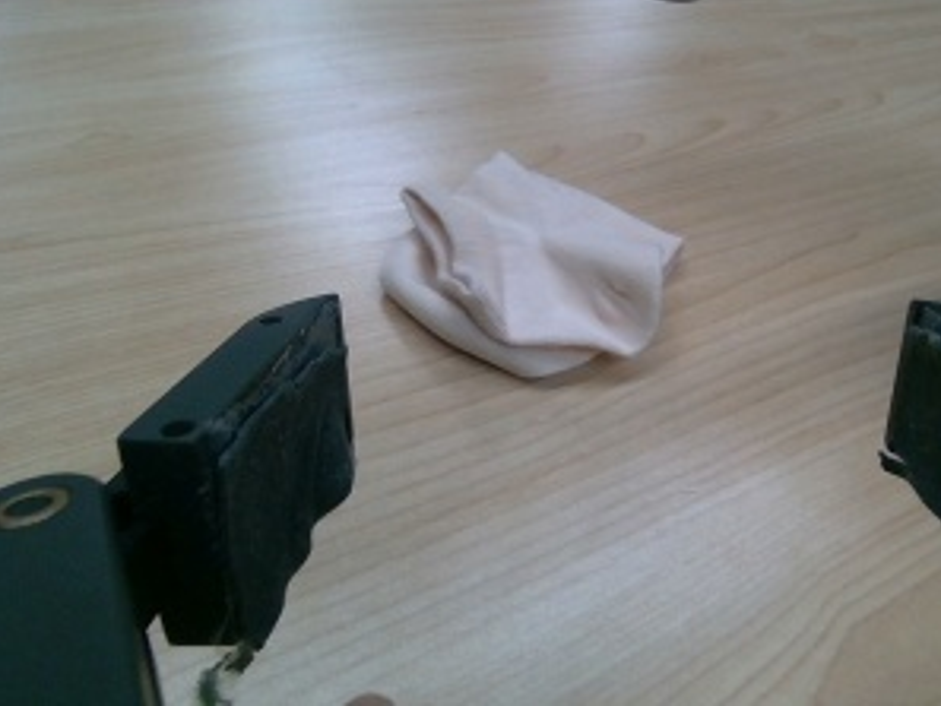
How far away does the cloth at pixel (524, 270) sit from the point where this was shot?
A) 0.40 meters
B) 0.22 meters
C) 0.07 meters
D) 0.12 meters
Answer:
B
Give me the width of the cloth at pixel (524, 270), please.
A) 0.18 meters
B) 0.09 meters
Answer:
B
